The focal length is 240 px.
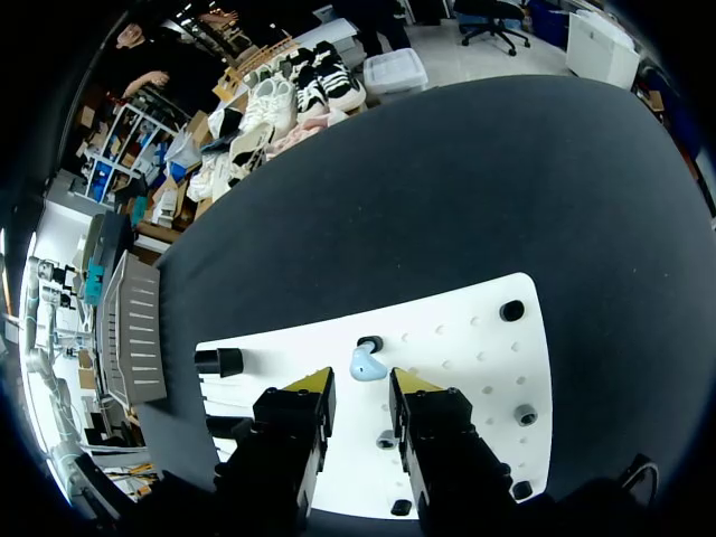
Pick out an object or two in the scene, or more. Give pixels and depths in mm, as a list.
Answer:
- loose earbud [366, 363]: 103 mm

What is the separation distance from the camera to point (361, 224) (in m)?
0.163

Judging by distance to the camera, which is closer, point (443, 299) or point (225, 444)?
point (443, 299)

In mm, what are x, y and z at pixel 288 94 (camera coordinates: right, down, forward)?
(-241, -600, 556)

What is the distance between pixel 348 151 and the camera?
182 millimetres

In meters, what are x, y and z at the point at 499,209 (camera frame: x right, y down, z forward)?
(0.088, -0.046, 0.129)

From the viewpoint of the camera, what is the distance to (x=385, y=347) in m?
0.133

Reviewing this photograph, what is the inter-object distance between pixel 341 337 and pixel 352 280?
3.8 cm

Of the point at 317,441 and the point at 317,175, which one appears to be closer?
the point at 317,441

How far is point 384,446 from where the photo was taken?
0.363 ft

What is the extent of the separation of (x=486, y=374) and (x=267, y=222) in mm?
207

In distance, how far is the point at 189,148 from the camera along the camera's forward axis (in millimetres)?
1130

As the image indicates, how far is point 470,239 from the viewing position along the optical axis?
0.438 feet

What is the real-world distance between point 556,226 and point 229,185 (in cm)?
68.5

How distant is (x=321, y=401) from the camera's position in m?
0.081

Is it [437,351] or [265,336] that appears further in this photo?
[265,336]

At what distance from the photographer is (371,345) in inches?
4.90

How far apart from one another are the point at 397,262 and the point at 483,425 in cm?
11.5
